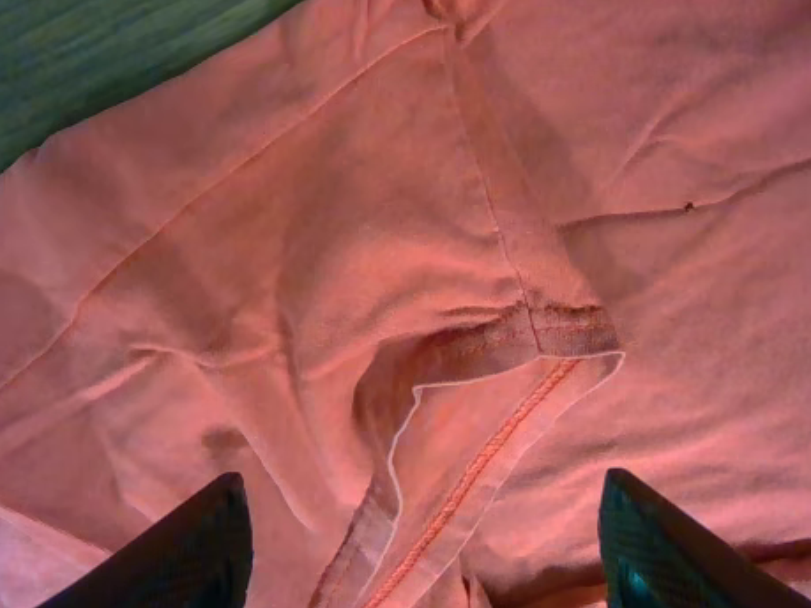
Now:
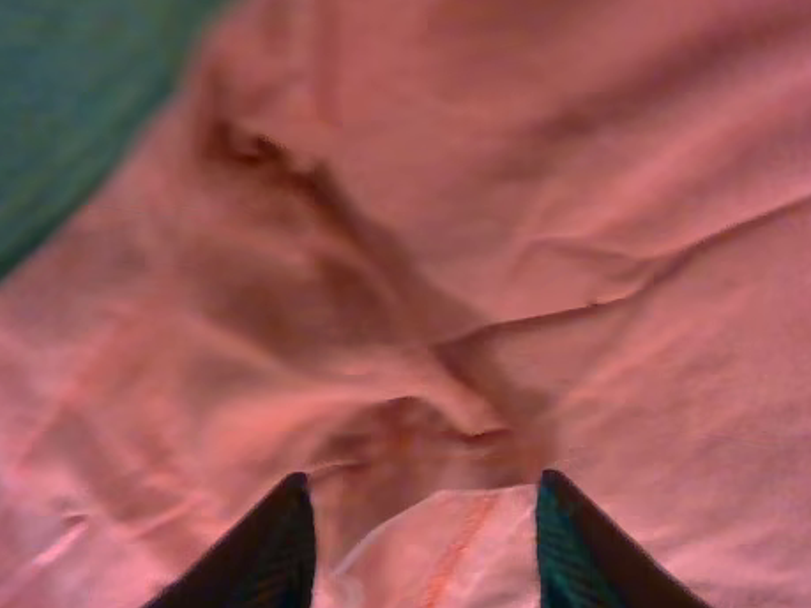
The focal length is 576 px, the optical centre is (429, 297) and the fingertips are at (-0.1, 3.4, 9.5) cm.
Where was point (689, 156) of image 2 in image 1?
[792, 92]
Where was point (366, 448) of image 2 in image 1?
[466, 308]
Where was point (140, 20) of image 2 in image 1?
out of view
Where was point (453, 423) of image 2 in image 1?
[554, 294]
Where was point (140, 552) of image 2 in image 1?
[215, 387]
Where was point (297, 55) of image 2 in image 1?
out of view
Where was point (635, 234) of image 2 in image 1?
[734, 149]
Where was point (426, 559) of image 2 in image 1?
[487, 427]
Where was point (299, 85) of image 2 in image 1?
out of view
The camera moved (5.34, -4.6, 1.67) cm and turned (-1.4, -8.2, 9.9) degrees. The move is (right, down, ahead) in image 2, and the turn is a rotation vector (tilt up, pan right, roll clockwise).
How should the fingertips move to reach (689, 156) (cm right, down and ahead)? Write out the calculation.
In image 1: (792, 92)
Lens distortion: small
Corrected for the turn = (792, 92) rotated by (1.4, 8.2, -9.9) degrees = (875, -21)
Disparity in x = 875 − 689 = 186 px
Pixels from centre = 875 − 429 = 446 px
Depth = (focal length × move right − pixels from centre × move ahead) ÷ disparity = (576 × 5.34 − 446 × 1.67) ÷ 186 = (3075.84 − 744.82) ÷ 186 = 2331.02 ÷ 186 = 12.5 cm
Right of the camera = (x − centre x) × depth ÷ focal length = (689 − 429) × 12.5 ÷ 576 = 5.6 cm
Down from the camera = (y − centre y) × depth ÷ focal length = (156 − 297) × 12.5 ÷ 576 = -3.1 cm
Offset = (right, down, depth) − fingertips = (5.6, -3.1, 12.5) − (-0.1, 3.4, 9.5) = (5.7, -6.5, 3.0) cm
Would closing now pinch that exact spot? no
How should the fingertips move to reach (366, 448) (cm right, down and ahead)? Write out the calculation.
In image 1: (466, 308)
Lens distortion: small
Corrected for the turn = (466, 308) rotated by (1.4, 8.2, -9.9) degrees = (550, 280)
Disparity in x = 550 − 366 = 184 px
Pixels from centre = 550 − 429 = 121 px
Depth = (focal length × move right − pixels from centre × move ahead) ÷ disparity = (576 × 5.34 − 121 × 1.67) ÷ 184 = (3075.84 − 202.07) ÷ 184 = 2873.77 ÷ 184 = 15.6 cm
Right of the camera = (x − centre x) × depth ÷ focal length = (366 − 429) × 15.6 ÷ 576 = -1.7 cm
Down from the camera = (y − centre y) × depth ÷ focal length = (448 − 297) × 15.6 ÷ 576 = 4.1 cm
Offset = (right, down, depth) − fingertips = (-1.7, 4.1, 15.6) − (-0.1, 3.4, 9.5) = (-1.6, 0.7, 6.1) cm
Would closing now pinch that exact spot? no
